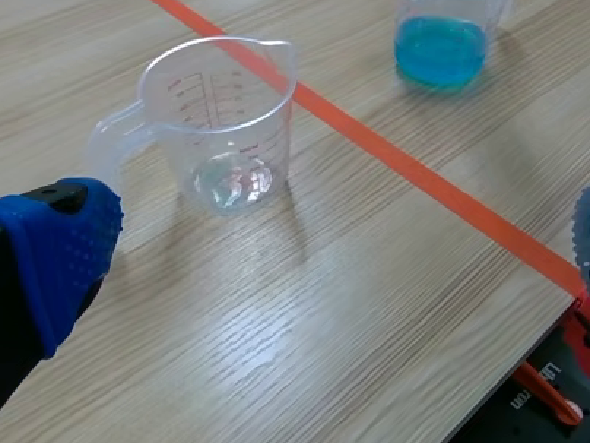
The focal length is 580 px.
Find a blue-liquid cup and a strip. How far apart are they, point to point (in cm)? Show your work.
Blue-liquid cup: at (459, 29), depth ~ 43.2 cm
Strip: at (430, 182), depth ~ 39.7 cm
Gap across the image ~ 11.9 cm
Depth gap = 43.2 - 39.7 = 3.5 cm
Straight-line distance = sqrt(gap across the image**2 + depth gap**2) = sqrt(11.9**2 + 3.5**2) = 12.4 cm
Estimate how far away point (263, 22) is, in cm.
55.2
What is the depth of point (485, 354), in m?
0.306
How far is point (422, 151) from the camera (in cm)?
42.0
